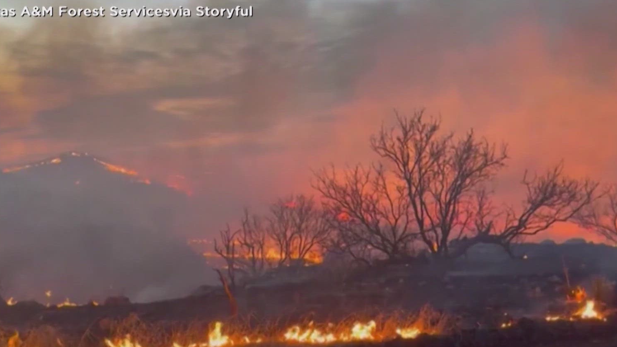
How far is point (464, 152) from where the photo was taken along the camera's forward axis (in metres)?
34.2

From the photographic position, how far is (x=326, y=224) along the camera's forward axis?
4940 centimetres

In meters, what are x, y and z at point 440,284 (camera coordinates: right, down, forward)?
(5.78, 4.85, 27.84)

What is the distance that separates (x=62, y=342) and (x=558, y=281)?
68.0ft

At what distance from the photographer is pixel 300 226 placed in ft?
187

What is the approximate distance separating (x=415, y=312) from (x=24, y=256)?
60.3 meters

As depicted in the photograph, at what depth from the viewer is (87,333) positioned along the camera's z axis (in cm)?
1588

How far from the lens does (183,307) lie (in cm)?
2593

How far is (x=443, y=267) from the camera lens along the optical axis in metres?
32.5

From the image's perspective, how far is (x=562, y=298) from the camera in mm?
24303

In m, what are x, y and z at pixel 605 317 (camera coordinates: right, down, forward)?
(8.96, 4.37, 19.40)

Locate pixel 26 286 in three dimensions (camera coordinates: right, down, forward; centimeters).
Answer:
(-2936, 1179, 6531)

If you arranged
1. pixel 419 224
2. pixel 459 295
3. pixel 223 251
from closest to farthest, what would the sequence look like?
pixel 459 295 < pixel 419 224 < pixel 223 251

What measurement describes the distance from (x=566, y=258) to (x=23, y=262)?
56.0 m

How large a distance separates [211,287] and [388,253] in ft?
34.4

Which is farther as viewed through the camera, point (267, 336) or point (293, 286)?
point (293, 286)

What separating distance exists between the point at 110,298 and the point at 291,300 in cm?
924

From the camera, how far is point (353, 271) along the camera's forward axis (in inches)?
1276

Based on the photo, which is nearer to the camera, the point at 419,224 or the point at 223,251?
the point at 419,224

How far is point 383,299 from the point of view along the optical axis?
1016 inches

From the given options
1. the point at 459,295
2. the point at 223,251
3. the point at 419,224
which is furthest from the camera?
the point at 223,251

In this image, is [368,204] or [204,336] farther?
[368,204]

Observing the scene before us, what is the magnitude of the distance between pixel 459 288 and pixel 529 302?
11.8ft
